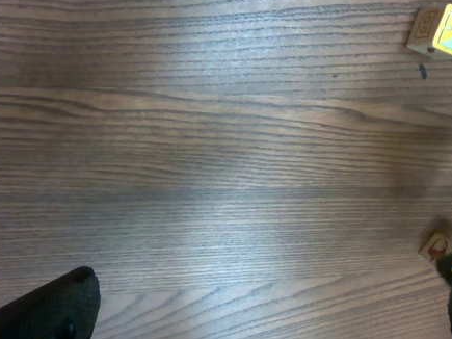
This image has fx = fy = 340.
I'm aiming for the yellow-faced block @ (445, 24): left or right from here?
right

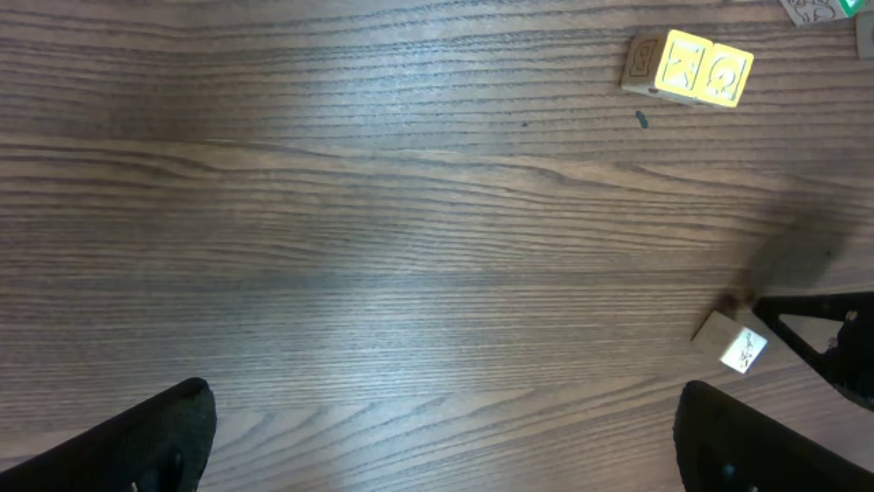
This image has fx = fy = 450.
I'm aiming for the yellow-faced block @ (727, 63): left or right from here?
right

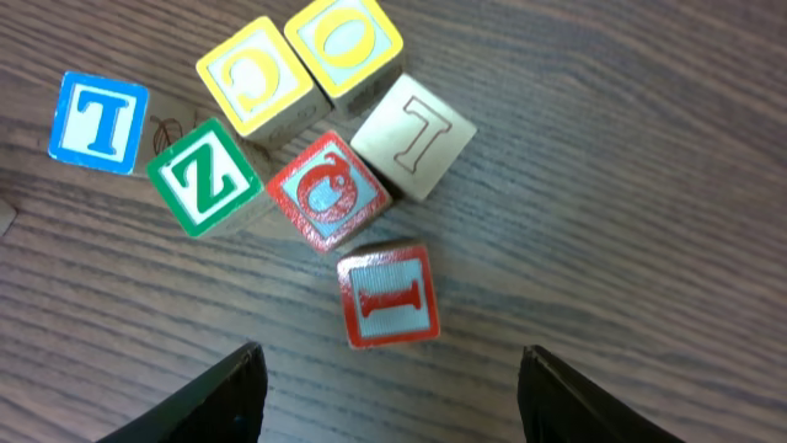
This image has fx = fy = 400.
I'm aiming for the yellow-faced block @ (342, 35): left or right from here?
left

